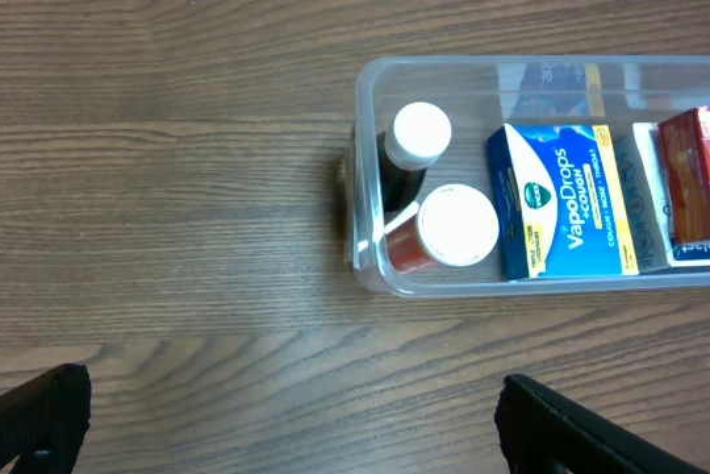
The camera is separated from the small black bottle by 209 mm.
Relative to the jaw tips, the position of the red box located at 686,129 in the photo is higher.
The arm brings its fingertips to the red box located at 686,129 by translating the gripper 258 mm to the right, 14 mm up and 209 mm forward.
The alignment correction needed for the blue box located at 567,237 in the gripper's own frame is 188 mm to the right and 55 mm down.
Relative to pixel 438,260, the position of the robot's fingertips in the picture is lower.
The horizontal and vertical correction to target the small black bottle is 60 mm to the right and 23 mm up.
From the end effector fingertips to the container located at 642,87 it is 311 mm.
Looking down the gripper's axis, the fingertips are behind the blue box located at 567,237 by 190 mm.
